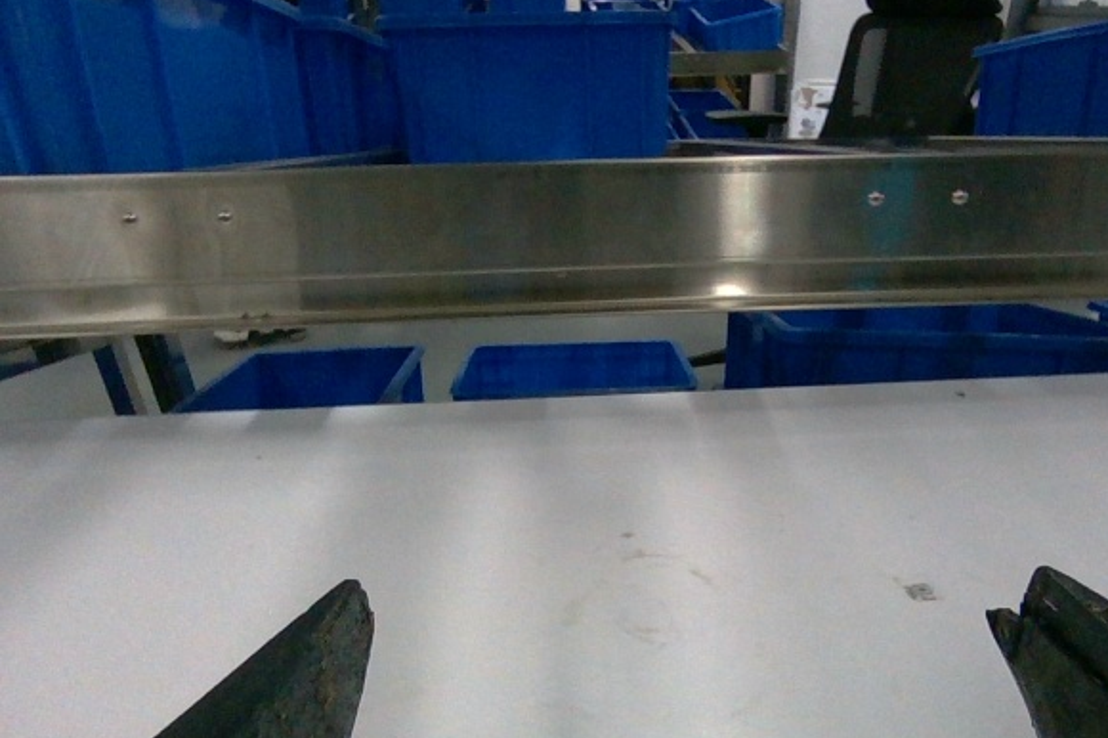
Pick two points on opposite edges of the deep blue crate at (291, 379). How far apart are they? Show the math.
Actual size ≈ 35.8 cm
Opposite edges: (211, 384), (421, 373)
Apparent size = √((421 − 211)² + (384 − 373)²) = 210 px
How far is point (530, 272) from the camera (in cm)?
49.7
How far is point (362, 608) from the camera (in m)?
0.098
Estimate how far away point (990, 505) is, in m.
0.476
